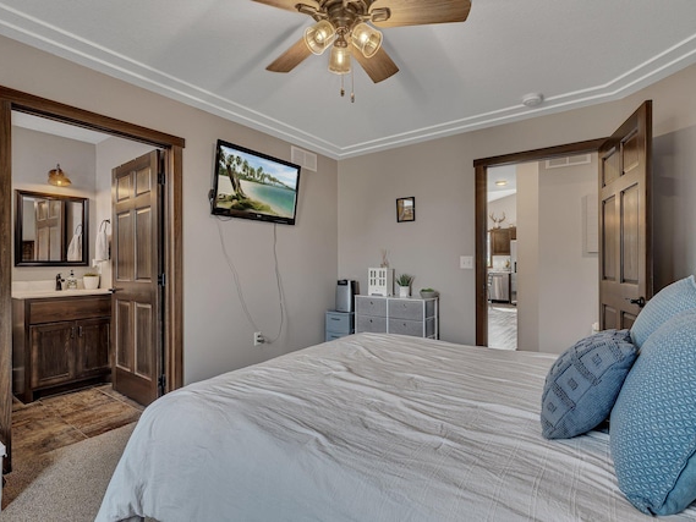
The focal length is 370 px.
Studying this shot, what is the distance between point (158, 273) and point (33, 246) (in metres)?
1.98

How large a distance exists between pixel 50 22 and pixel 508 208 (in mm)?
10151

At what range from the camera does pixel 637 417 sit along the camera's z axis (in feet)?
2.70

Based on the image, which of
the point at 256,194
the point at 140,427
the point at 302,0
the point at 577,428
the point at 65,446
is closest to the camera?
the point at 577,428

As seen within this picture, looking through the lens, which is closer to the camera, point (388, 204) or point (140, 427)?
point (140, 427)

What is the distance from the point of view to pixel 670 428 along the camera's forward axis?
0.75m

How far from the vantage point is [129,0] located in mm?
1882

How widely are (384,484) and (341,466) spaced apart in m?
0.12

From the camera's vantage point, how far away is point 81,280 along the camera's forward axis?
398 cm

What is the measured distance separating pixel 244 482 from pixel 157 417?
48 centimetres

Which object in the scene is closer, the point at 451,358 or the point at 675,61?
the point at 451,358

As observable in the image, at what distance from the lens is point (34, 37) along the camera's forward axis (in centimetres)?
209

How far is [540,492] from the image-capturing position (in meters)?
0.80

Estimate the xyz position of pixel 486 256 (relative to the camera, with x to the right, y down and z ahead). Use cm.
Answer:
(132, -5, 356)

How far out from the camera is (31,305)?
10.3 feet

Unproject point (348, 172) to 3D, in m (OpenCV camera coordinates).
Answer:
(0.00, -1.09, 4.55)

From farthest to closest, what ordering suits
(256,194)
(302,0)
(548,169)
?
(548,169), (256,194), (302,0)

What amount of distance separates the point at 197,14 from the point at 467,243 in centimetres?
289

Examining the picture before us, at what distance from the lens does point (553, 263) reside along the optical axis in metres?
4.20

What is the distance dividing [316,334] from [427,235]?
1696mm

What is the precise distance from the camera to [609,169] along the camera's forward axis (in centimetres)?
292

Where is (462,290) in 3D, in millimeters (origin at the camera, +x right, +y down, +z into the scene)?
(1150, 294, 3717)

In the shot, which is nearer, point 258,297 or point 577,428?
point 577,428
